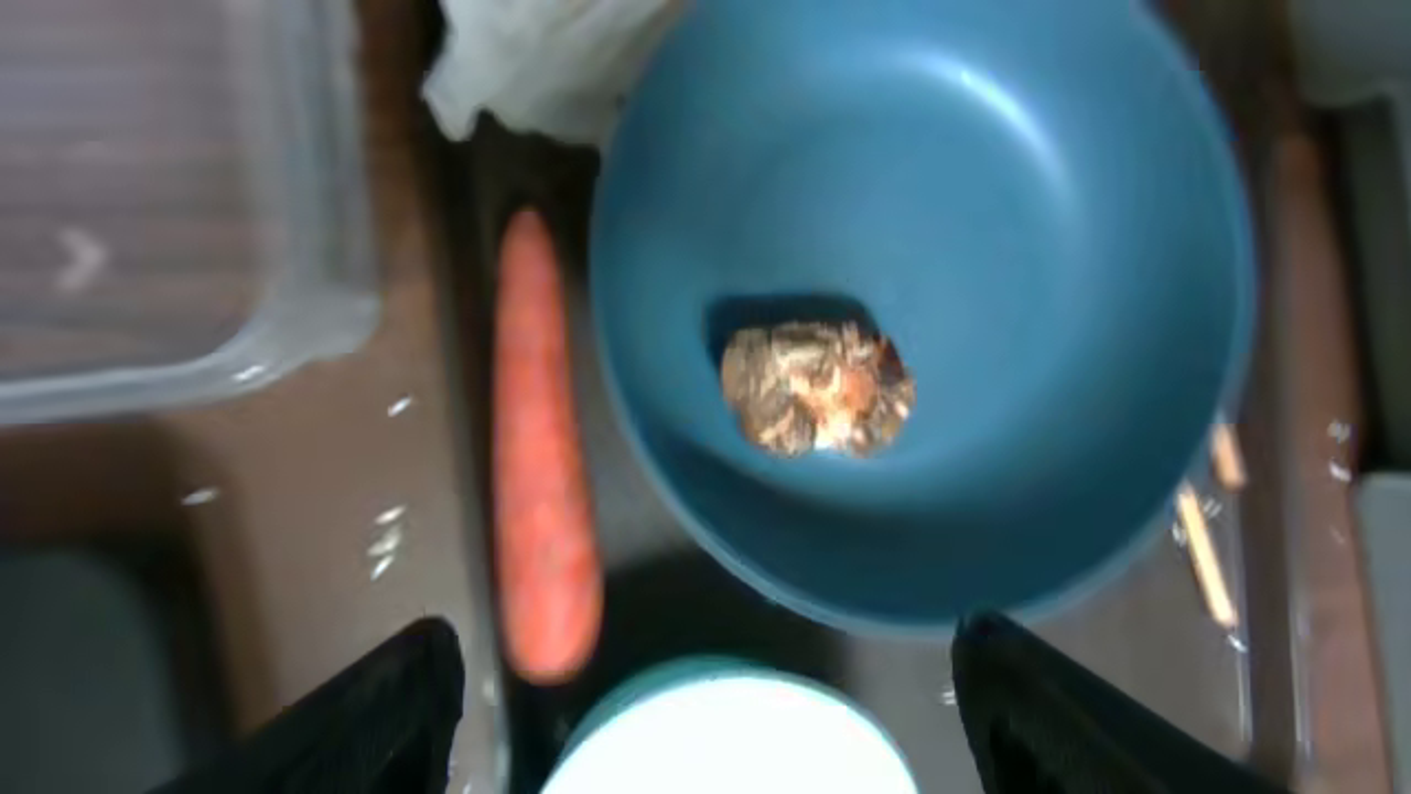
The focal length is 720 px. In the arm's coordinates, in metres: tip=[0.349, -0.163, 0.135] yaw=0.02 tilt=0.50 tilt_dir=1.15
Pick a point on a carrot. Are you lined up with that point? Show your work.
Carrot: at (545, 552)
Going straight down, the gripper lands at: (609, 498)
Error right in the picture ≈ -0.019 m
Error up in the picture ≈ -0.012 m
Picture right, in the arm's axes = (cos(yaw), sin(yaw)) = (cos(0.02), sin(0.02)) = (1.000, 0.020)
Picture up, in the arm's axes = (-sin(yaw), cos(yaw)) = (-0.020, 1.000)
Move = error right × picture right + error up × picture up = -0.019 × (1.000, 0.020) + (-0.012) × (-0.020, 1.000) = (-0.019, -0.012) m
Target = tip + move = (0.349, -0.163) + (-0.019, -0.012) = (0.330, -0.175) m
Distance to move = √((-0.019)² + (-0.012)²) = 0.022 m
Lined up (within 0.02 m)? 0.022 ≥ 0.02, so no
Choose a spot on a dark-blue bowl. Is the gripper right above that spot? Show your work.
Dark-blue bowl: at (949, 162)
Going straight down, the gripper lands at: (609, 498)
Error right in the picture ≈ 0.114 m
Error up in the picture ≈ 0.114 m
Picture right, in the arm's axes = (cos(yaw), sin(yaw)) = (cos(0.02), sin(0.02)) = (1.000, 0.020)
Picture up, in the arm's axes = (-sin(yaw), cos(yaw)) = (-0.020, 1.000)
Move = error right × picture right + error up × picture up = 0.114 × (1.000, 0.020) + 0.114 × (-0.020, 1.000) = (0.112, 0.116) m
Target = tip + move = (0.349, -0.163) + (0.112, 0.116) = (0.461, -0.047) m
Distance to move = √(0.112² + 0.116²) = 0.161 m
Lined up (within 0.02 m)? 0.161 ≥ 0.02, so no
